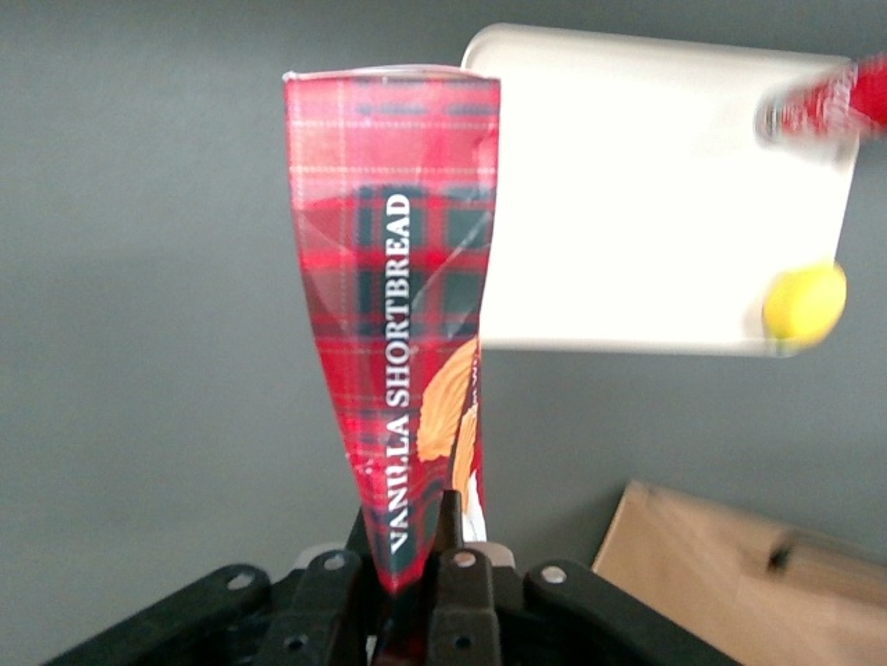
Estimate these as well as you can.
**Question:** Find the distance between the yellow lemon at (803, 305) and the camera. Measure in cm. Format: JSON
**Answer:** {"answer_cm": 50}

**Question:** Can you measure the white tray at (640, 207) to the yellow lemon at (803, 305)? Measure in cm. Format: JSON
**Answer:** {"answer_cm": 18}

